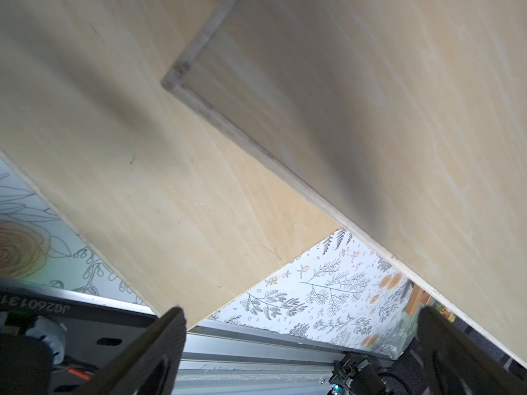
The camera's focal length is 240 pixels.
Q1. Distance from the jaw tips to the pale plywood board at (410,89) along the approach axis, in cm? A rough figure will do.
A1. Estimated 5 cm.

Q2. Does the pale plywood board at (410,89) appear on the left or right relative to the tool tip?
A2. Hmm, right.

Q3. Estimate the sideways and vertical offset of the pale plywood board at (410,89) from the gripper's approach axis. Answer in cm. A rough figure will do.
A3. It's 5 cm to the right and 7 cm up.

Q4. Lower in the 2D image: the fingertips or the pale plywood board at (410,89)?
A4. The fingertips are lower in the 2D image.

